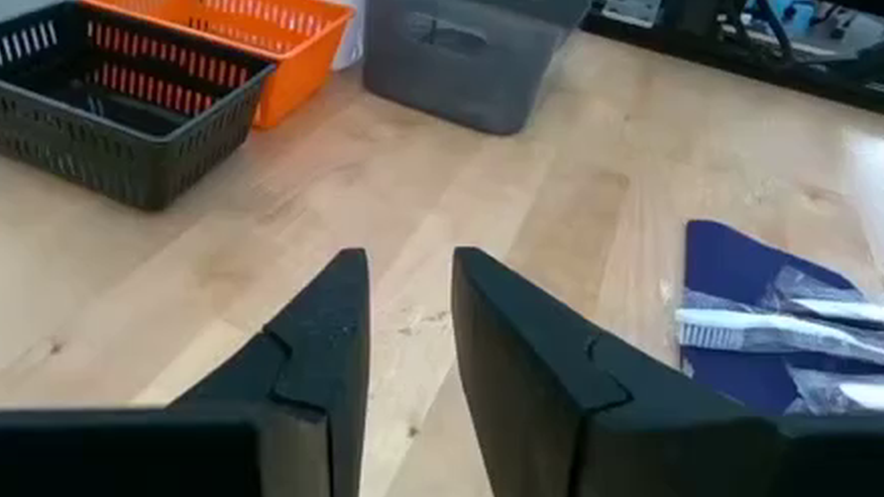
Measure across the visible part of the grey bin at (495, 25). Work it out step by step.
Real span ≈ 12.4 cm
Edge pixels: (367, 9), (552, 55)
Apparent span = √((552 - 367)² + (55 - 9)²) = 191 px
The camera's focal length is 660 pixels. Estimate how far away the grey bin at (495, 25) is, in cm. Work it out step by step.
Distance = focal length · real span / apparent span = 660 · 12.4 / 191 = 42.8 cm
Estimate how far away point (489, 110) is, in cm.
43.4
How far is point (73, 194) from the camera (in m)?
0.329
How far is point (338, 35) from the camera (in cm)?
44.2
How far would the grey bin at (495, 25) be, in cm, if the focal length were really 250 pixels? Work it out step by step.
Distance = focal length · real span / apparent span = 250 · 12.4 / 191 = 16.2 cm
